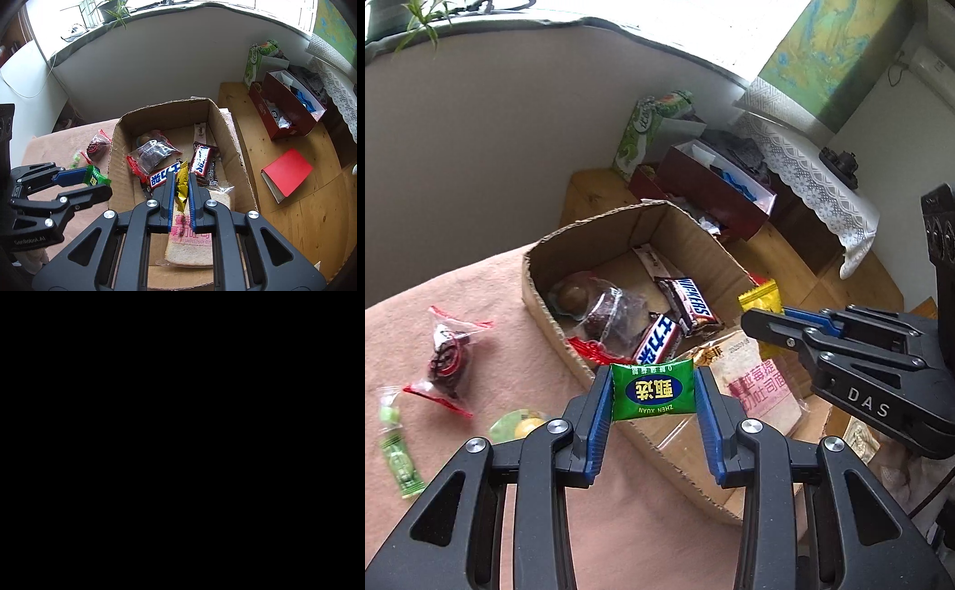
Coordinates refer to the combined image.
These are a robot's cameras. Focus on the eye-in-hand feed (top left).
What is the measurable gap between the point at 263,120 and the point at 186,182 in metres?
0.597

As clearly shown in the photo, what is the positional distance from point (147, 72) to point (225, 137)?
609 mm

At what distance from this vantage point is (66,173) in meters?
0.110

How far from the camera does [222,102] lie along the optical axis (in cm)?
76.7

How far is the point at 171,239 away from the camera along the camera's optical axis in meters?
0.141

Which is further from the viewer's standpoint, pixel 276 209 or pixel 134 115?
pixel 276 209

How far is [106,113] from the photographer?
0.856 metres

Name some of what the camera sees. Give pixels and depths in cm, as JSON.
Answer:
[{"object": "dark red shoebox", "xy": [288, 107], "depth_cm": 43.6}, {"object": "yellow candy wrapper", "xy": [182, 179], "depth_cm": 11.0}, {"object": "green tissue box", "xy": [253, 65], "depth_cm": 54.8}, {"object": "red notebook", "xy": [288, 171], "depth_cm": 38.9}]

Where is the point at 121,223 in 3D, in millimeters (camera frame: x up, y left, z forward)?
(-47, 32, 63)

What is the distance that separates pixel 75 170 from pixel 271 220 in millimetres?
559

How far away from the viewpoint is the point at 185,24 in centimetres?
42.9

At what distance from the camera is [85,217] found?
19.5 centimetres

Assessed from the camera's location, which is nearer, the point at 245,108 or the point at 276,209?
the point at 276,209

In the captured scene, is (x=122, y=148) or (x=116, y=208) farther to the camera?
(x=122, y=148)

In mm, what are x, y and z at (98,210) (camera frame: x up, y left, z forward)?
(-129, 151, 203)

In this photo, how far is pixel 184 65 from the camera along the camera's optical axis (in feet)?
2.037

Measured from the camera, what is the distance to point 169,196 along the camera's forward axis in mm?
86

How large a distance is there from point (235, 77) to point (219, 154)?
66.0cm
